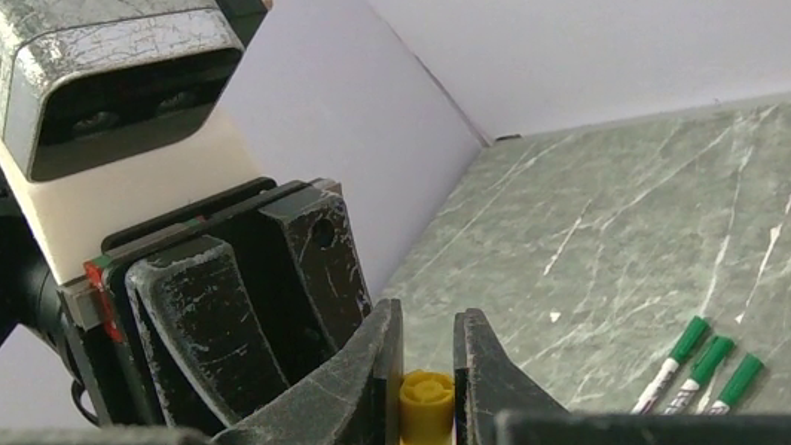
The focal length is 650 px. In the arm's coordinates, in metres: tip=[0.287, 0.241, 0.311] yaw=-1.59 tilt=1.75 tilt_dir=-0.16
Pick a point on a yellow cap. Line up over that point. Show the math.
Yellow cap: at (424, 387)
Going straight down, the gripper lands: below the picture
Error right in the picture ≈ 0.004 m
Error up in the picture ≈ -0.026 m, ignoring height (the point only appears above the landing spot because of the viewpoint)
Picture right, in the arm's axes = (cos(yaw), sin(yaw)) = (cos(-1.59), sin(-1.59)) = (-0.019, -1.000)
Picture up, in the arm's axes = (-sin(yaw), cos(yaw)) = (1.000, -0.019)
Move = error right × picture right + error up × picture up = 0.004 × (-0.019, -1.000) + (-0.026) × (1.000, -0.019) = (-0.026, -0.004) m
Target = tip + move = (0.287, 0.241) + (-0.026, -0.004) = (0.261, 0.237) m
Length of the move = √((-0.026)² + (-0.004)²) = 0.026 m
Lined up before the move (within 0.02 m)? 0.026 ≥ 0.02, so no
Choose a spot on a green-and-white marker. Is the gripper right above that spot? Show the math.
Green-and-white marker: at (723, 344)
Going straight down, the gripper lands: below the picture
Error right in the picture ≈ 0.016 m
Error up in the picture ≈ 0.224 m
Picture right, in the arm's axes = (cos(yaw), sin(yaw)) = (cos(-1.59), sin(-1.59)) = (-0.019, -1.000)
Picture up, in the arm's axes = (-sin(yaw), cos(yaw)) = (1.000, -0.019)
Move = error right × picture right + error up × picture up = 0.016 × (-0.019, -1.000) + 0.224 × (1.000, -0.019) = (0.224, -0.020) m
Target = tip + move = (0.287, 0.241) + (0.224, -0.020) = (0.511, 0.221) m
Length of the move = √(0.224² + (-0.020)²) = 0.225 m
Lined up (within 0.02 m)? 0.225 ≥ 0.02, so no
